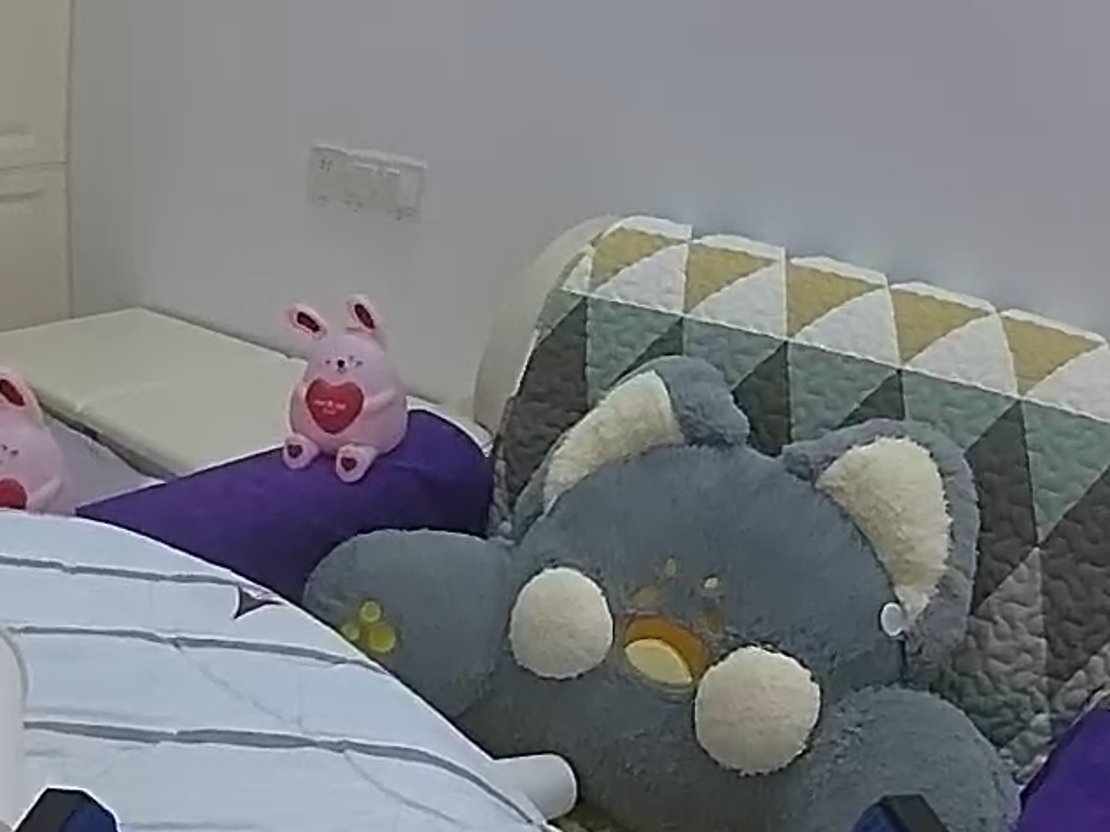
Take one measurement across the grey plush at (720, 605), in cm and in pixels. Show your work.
Actual size ≈ 35.0 cm
Edges: (593, 810), (825, 437)
Size in pixels = √((825 - 593)² + (810 - 437)²) = 439 px
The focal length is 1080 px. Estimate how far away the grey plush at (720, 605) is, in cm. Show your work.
Depth = focal length × actual size / size in pixels = 1080 × 35.0 / 439 = 86.1 cm
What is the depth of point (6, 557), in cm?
49.7
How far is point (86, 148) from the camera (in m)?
2.035
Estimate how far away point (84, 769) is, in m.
0.359
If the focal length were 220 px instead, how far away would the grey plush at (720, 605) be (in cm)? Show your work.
Depth = focal length × actual size / size in pixels = 220 × 35.0 / 439 = 17.5 cm
